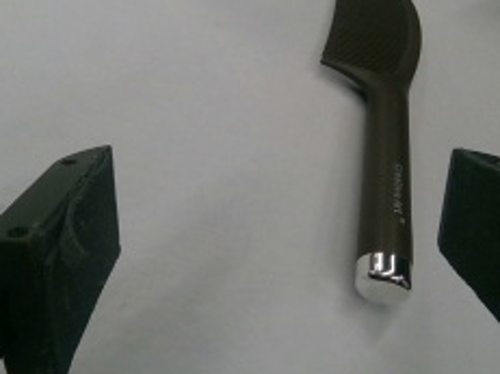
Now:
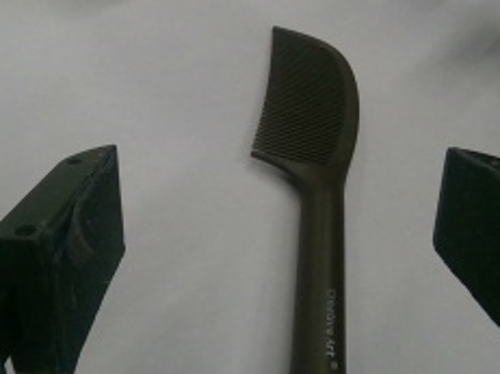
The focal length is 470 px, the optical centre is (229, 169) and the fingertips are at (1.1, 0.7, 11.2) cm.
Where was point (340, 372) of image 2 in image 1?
[407, 227]
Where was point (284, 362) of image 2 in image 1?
[350, 231]
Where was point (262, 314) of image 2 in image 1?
[331, 191]
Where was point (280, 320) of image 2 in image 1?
[346, 198]
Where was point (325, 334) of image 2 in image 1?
[393, 196]
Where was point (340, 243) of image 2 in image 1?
[406, 134]
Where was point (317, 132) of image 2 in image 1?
[381, 49]
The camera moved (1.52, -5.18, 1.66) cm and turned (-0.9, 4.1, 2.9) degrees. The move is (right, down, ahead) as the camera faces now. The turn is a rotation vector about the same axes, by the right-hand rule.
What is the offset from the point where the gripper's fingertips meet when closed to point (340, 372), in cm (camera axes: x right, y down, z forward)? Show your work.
Same point in image 1: (407, 227)
Lens distortion: small
Corrected for the turn = (407, 227) rotated by (0.9, -4.1, -2.9) degrees = (372, 210)
Disparity in y = 210 - 372 = -162 px
Pixels from centre = 210 - 169 = 41 px
Depth = (focal length × move down - pixels from centre × move ahead) / disparity = (470 × (-5.18) - 41 × 1.66) / (-162) = (-2434.6 - 68.06) / (-162) = -2502.66 / (-162) = 15.4 cm
Right of the camera = (x - centre x) × depth / focal length = (340 - 229) × 15.4 / 470 = 3.6 cm
Down from the camera = (y - centre y) × depth / focal length = (372 - 169) × 15.4 / 470 = 6.7 cm
From the fingertips = (right, down, depth) - fingertips = (3.6, 6.7, 15.4) - (1.1, 0.7, 11.2) = (2.5, 6.0, 4.2) cm
Would the fingertips close on that exact spot? no
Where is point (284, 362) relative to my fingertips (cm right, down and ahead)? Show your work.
Same point in image 1: (350, 231)
Lens distortion: small
Corrected for the turn = (350, 231) rotated by (0.9, -4.1, -2.9) degrees = (317, 217)
Disparity in y = 217 - 362 = -145 px
Pixels from centre = 217 - 169 = 48 px
Depth = (focal length × move down - pixels from centre × move ahead) / disparity = (470 × (-5.18) - 48 × 1.66) / (-145) = (-2434.6 - 79.68) / (-145) = -2514.28 / (-145) = 17.3 cm
Right of the camera = (x - centre x) × depth / focal length = (284 - 229) × 17.3 / 470 = 2.0 cm
Down from the camera = (y - centre y) × depth / focal length = (362 - 169) × 17.3 / 470 = 7.1 cm
From the fingertips = (right, down, depth) - fingertips = (2.0, 7.1, 17.3) - (1.1, 0.7, 11.2) = (0.9, 6.4, 6.1) cm
Would the fingertips close on that exact spot? no
